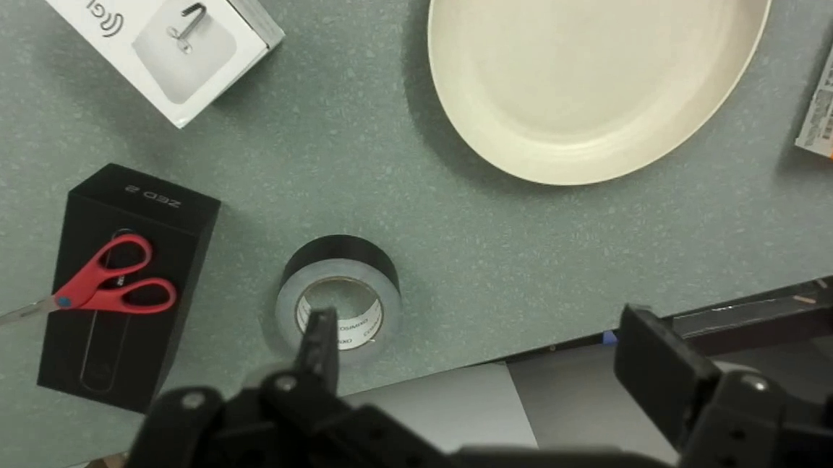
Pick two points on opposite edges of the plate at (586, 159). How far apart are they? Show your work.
True size ≈ 23.6 cm
Edge pixels: (436, 92), (731, 92)
Size in pixels = 731 − 436 = 295 px
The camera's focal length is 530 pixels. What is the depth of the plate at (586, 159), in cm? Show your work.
Distance from the camera = focal length × true size ÷ size in pixels = 530 × 23.6 ÷ 295 = 42.4 cm
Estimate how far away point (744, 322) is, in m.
0.64
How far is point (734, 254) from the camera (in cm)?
52.5
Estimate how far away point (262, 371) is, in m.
0.58
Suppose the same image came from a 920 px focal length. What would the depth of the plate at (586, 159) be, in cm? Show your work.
Distance from the camera = focal length × true size ÷ size in pixels = 920 × 23.6 ÷ 295 = 73.6 cm
